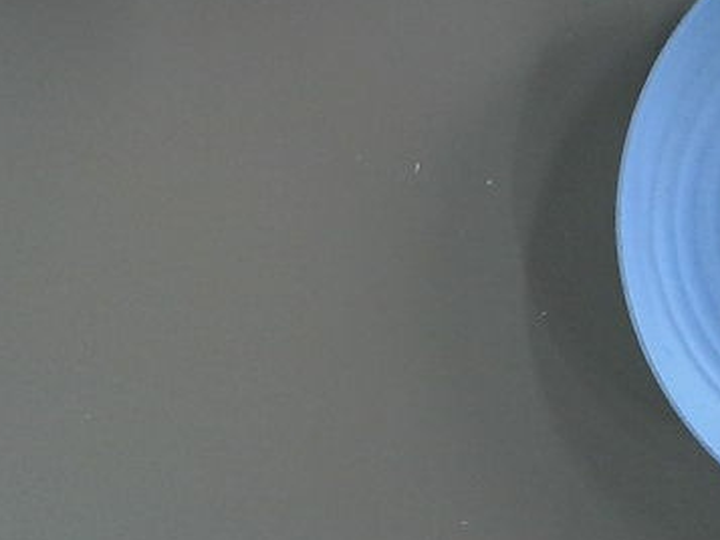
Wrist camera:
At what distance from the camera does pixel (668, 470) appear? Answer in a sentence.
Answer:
Along the camera's viewing axis, pixel (668, 470) is 35.8 centimeters out.
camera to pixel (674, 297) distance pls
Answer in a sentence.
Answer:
The estimated depth of pixel (674, 297) from the camera is 34.2 centimeters.
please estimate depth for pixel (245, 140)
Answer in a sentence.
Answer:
As far as I can tell, pixel (245, 140) is 33.9 centimeters from the camera.
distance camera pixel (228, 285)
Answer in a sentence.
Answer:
As far as I can tell, pixel (228, 285) is 34.2 centimeters from the camera.
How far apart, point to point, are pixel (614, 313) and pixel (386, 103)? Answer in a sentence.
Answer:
A string stretched from pixel (614, 313) to pixel (386, 103) would measure 11.3 centimeters.
